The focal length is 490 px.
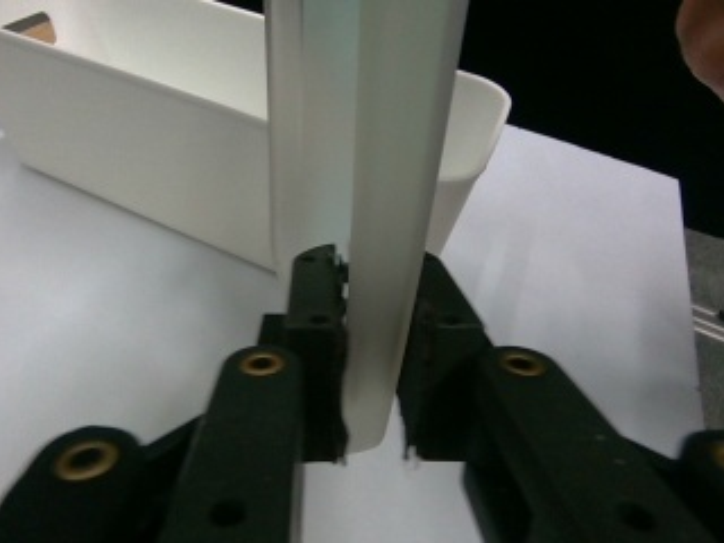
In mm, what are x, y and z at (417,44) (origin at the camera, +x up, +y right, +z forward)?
(25, 6, 54)

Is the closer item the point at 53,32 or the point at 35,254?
the point at 35,254

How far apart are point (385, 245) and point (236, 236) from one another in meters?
0.194

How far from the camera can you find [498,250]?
0.314 metres

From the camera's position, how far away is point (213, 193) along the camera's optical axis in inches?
9.23

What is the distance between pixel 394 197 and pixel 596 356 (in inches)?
9.46

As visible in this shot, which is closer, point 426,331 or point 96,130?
point 426,331

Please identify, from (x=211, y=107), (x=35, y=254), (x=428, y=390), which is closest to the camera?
(x=428, y=390)

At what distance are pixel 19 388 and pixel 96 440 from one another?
0.602ft

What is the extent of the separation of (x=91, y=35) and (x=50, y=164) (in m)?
0.097

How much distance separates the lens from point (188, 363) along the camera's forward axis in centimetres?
22.1

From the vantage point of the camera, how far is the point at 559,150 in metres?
0.412

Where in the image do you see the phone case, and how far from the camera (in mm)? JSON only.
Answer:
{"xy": [369, 227], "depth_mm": 68}

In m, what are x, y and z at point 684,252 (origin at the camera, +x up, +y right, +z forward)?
(0.013, 0.213, 0.345)

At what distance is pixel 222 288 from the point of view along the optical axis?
0.254 meters

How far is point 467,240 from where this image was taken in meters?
0.314

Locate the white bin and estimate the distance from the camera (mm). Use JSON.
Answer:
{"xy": [179, 125], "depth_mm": 212}

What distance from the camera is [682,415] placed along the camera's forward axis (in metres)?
0.253

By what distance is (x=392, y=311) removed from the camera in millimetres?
78
